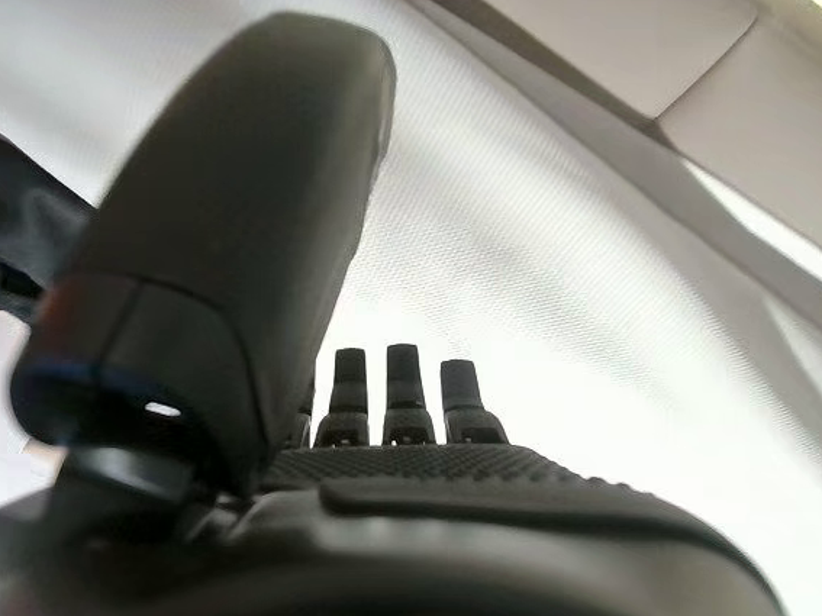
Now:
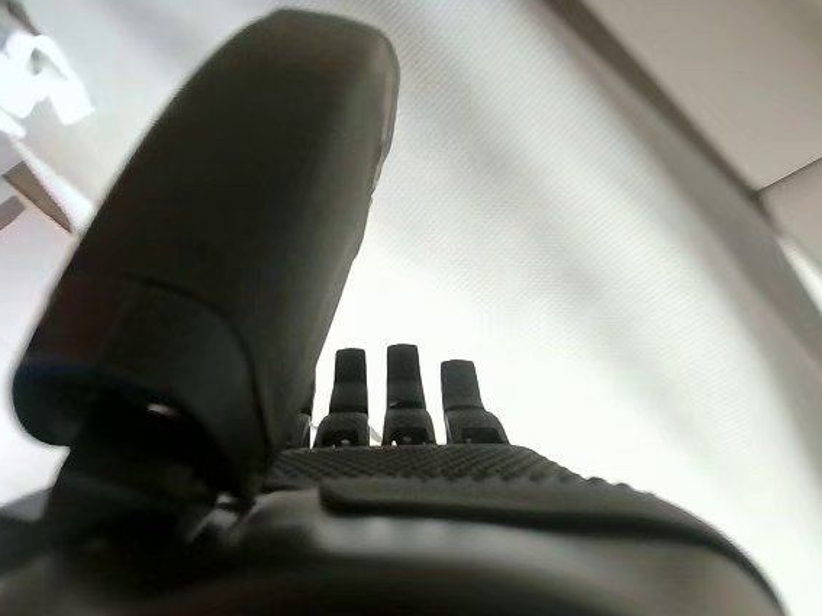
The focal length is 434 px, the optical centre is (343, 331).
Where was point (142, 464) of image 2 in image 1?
on the gripper
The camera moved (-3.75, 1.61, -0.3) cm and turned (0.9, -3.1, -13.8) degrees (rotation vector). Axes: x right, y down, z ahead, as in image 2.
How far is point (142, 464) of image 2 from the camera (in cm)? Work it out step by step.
Same point in image 1: it moves with the camera, so can't triangulate
Depth by eye ≈ 5.1 cm
